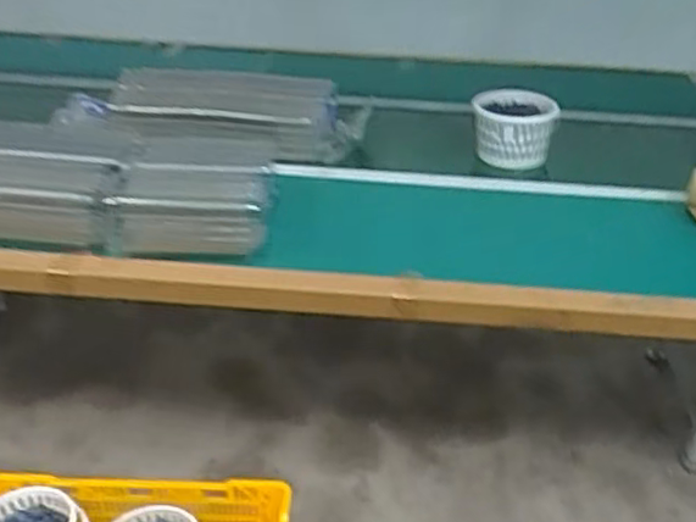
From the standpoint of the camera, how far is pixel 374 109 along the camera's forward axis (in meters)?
1.871

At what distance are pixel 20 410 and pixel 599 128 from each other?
1.678 metres

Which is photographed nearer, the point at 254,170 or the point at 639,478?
the point at 254,170

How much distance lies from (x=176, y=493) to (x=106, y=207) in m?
0.591

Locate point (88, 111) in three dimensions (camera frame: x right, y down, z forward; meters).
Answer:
(-0.563, -0.326, 1.710)

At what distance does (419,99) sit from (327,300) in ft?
2.703

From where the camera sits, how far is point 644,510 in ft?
5.824

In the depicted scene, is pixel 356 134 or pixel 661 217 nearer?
pixel 661 217

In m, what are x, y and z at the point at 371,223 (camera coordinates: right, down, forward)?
(0.051, -0.079, 1.609)

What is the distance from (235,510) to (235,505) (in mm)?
15

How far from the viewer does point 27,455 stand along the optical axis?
204.1 cm

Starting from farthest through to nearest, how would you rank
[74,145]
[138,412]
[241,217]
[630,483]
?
[138,412]
[630,483]
[74,145]
[241,217]

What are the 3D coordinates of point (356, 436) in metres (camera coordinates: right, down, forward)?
(0.024, 0.443, 1.914)

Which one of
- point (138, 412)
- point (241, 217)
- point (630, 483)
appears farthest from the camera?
point (138, 412)

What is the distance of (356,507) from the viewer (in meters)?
1.736

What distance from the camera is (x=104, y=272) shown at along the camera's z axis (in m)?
1.235

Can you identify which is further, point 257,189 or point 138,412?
point 138,412

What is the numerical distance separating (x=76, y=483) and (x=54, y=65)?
1210mm

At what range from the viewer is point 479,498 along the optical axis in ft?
6.019

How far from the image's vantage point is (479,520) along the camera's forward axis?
169.6 cm

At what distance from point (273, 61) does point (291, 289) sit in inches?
43.18

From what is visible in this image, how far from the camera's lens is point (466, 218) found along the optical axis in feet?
5.093

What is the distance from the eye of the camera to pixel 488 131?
1528mm
